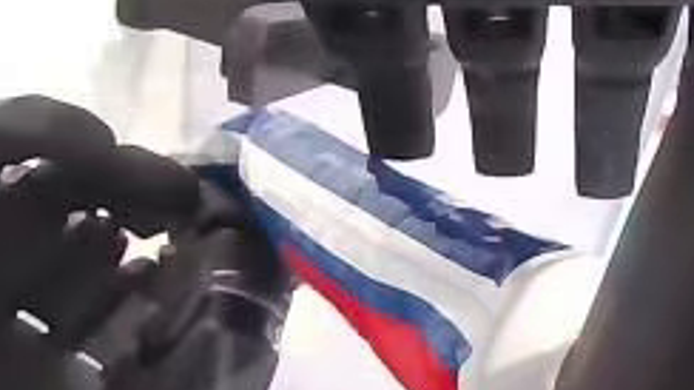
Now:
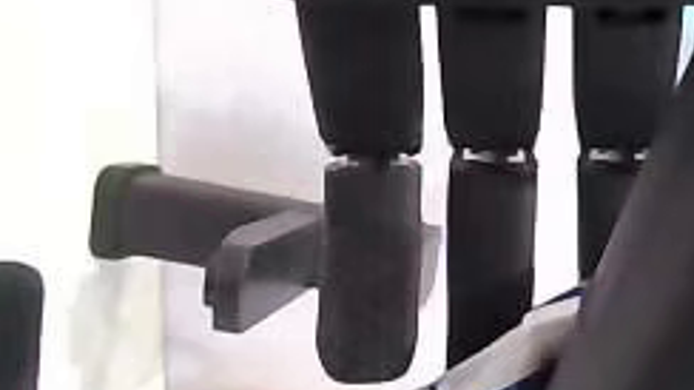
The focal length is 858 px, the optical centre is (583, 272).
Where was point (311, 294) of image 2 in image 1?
moved
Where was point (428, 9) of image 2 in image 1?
on the gripper
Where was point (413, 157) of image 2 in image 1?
moved
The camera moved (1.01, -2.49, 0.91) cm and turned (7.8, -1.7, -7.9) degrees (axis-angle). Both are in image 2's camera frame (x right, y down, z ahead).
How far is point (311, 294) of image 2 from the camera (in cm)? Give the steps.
In image 1: it moved, so can't triangulate
Depth ≈ 5.5 cm
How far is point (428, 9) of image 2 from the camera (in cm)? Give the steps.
In image 1: it moves with the camera, so can't triangulate
Depth ≈ 5.6 cm
